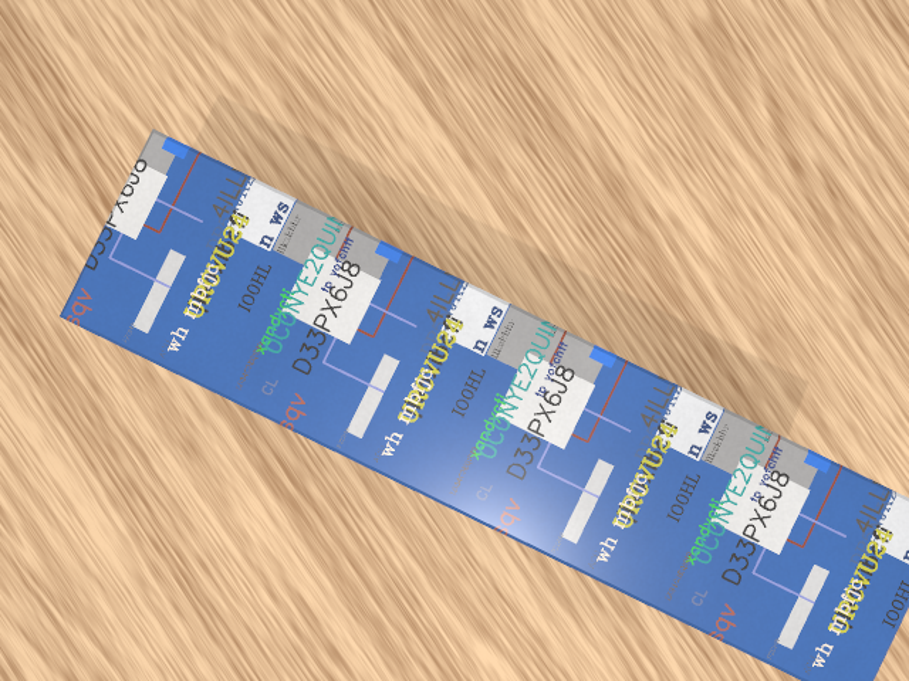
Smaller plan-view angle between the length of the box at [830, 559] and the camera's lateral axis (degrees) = 26 deg
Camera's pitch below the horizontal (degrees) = 89 deg
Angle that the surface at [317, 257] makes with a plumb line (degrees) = 90 deg
